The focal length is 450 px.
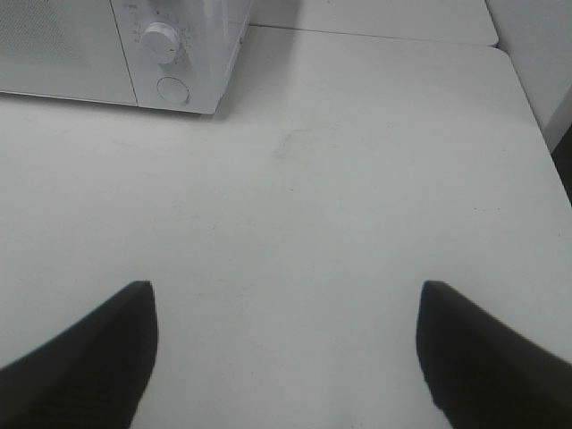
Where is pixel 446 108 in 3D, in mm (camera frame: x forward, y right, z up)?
(579, 207, 114)

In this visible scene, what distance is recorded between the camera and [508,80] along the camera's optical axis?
0.62m

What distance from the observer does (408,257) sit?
1.389 feet

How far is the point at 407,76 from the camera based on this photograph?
0.62 m

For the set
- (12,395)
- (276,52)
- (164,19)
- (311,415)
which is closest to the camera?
(12,395)

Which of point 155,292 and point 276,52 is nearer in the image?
point 155,292

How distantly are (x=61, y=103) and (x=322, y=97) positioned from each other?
0.33m

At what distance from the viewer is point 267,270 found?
409mm

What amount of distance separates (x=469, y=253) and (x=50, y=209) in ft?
1.36

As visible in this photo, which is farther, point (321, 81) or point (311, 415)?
point (321, 81)

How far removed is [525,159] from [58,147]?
1.750ft

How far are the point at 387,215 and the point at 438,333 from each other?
1.167 ft

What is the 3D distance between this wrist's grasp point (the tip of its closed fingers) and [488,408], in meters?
0.05

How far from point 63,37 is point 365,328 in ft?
1.38

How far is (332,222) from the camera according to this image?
1.472 feet

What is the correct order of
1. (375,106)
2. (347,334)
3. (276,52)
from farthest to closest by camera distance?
(276,52), (375,106), (347,334)

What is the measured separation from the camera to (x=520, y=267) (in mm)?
422

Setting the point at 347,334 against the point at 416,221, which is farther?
the point at 416,221

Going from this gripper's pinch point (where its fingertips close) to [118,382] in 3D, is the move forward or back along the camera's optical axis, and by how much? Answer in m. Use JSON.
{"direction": "back", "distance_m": 0.025}

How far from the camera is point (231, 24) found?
0.56 metres

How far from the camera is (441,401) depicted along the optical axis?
0.351 ft

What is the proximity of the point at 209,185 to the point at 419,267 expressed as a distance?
22.9 cm

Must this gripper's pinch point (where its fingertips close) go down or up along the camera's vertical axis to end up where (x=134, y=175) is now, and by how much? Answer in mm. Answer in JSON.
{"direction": "up", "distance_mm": 55}

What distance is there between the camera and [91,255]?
0.41 meters

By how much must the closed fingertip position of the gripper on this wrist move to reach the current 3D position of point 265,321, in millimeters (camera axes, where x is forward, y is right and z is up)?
(256, -17, -73)

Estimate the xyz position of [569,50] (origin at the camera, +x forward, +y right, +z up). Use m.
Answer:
(0.515, 0.325, 0.168)

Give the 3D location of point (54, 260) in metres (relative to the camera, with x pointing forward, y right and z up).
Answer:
(0.410, -0.211, -0.058)
